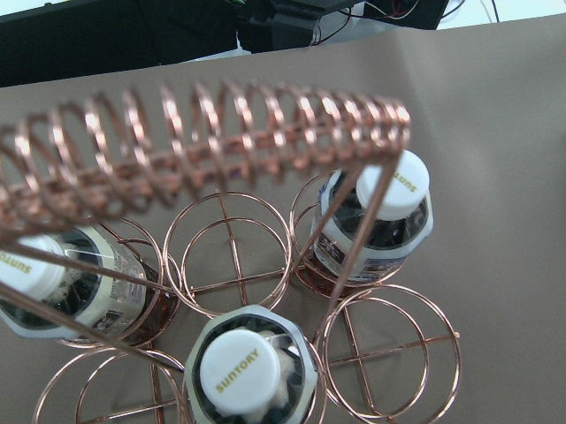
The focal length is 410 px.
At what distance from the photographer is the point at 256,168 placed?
0.279 feet

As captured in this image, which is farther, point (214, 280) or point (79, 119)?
point (79, 119)

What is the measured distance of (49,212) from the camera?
0.080 meters

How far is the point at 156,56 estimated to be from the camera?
1.721 ft

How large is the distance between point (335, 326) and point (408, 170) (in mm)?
222

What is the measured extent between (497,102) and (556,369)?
0.284 meters

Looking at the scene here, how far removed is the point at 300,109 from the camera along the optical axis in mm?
95

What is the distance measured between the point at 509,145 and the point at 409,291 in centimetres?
20.5

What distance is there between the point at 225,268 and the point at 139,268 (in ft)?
0.439

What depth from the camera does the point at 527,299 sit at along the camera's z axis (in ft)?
1.271

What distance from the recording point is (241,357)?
15.7 cm

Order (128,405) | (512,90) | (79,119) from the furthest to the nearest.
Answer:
(512,90) → (79,119) → (128,405)

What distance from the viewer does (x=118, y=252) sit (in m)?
0.222

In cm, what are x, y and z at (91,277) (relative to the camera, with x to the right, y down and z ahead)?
(-9.3, 3.1, 20.0)

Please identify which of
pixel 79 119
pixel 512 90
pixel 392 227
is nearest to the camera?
pixel 392 227

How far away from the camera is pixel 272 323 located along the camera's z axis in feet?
0.635

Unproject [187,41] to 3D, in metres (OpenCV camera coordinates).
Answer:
(-0.121, -0.220, 0.520)

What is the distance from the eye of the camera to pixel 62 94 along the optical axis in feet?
1.468

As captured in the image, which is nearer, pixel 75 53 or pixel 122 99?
pixel 122 99

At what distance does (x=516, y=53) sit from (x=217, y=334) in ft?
1.624

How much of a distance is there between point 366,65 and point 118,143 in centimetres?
28.9

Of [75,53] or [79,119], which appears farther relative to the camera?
[75,53]

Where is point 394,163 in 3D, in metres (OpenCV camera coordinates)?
(0.026, -0.012, 0.095)
